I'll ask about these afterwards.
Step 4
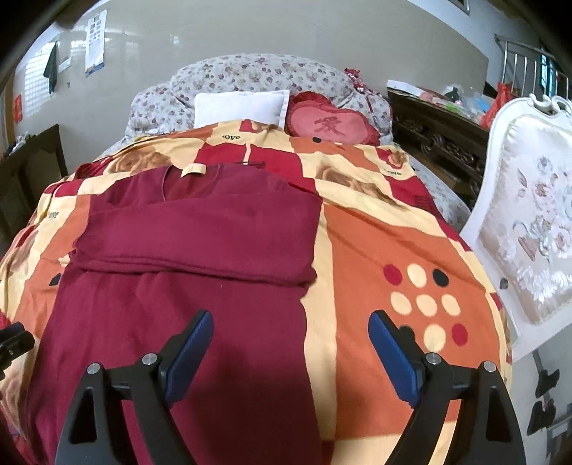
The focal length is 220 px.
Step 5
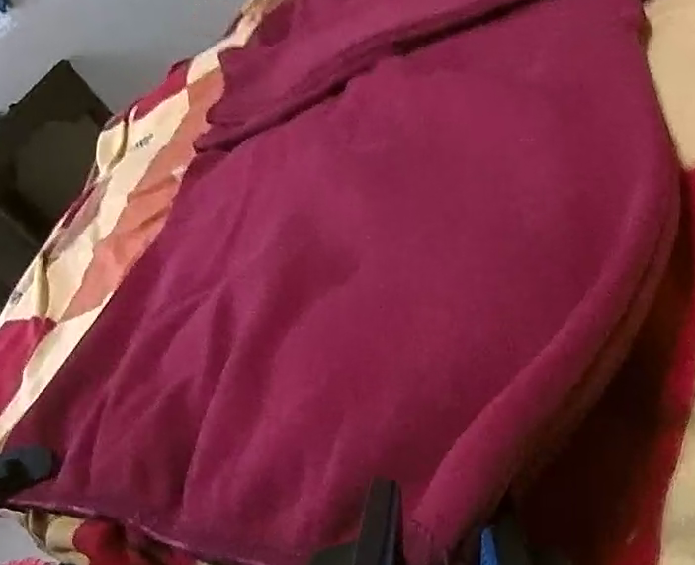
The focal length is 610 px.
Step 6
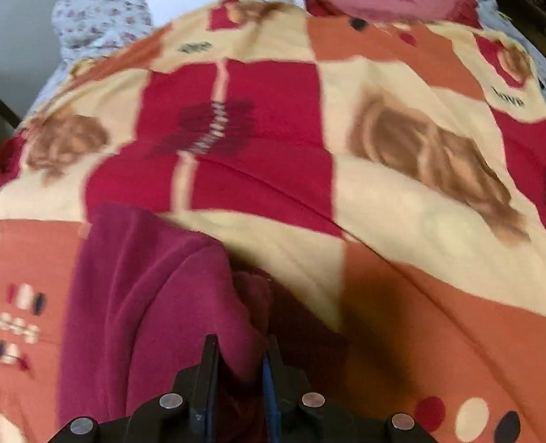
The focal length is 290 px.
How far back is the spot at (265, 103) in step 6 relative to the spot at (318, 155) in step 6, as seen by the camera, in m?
How much farther the spot at (265, 103) in step 6 is than the spot at (318, 155) in step 6 from the camera: 0.070 meters.
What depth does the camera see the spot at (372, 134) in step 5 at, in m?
The spot at (372, 134) in step 5 sits 0.306 meters from the camera.
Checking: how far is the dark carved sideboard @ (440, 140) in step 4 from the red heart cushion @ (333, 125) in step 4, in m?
As the crow flies, the dark carved sideboard @ (440, 140) in step 4 to the red heart cushion @ (333, 125) in step 4 is 0.553 meters.
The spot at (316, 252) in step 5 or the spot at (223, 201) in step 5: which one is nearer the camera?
When the spot at (316, 252) in step 5 and the spot at (223, 201) in step 5 are compared by distance to the camera, the closer is the spot at (316, 252) in step 5.
